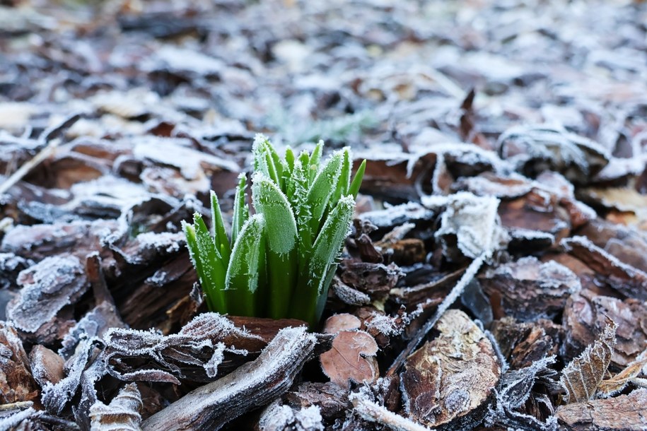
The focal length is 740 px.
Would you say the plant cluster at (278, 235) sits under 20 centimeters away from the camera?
no
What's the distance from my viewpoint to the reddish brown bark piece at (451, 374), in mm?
Seen from the camera, the reddish brown bark piece at (451, 374) lies at a depth of 306 millimeters.
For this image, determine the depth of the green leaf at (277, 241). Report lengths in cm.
Relative to the camera, the green leaf at (277, 241) sits at a depth of 29.6 centimeters.
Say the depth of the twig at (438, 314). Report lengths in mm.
Measured from the camera, the twig at (438, 314) is 341 millimeters away.
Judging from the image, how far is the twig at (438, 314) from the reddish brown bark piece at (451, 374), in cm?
The distance separating the twig at (438, 314) and the reddish brown bark piece at (451, 374) is roughly 4.0 centimeters.
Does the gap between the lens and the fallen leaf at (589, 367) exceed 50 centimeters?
no
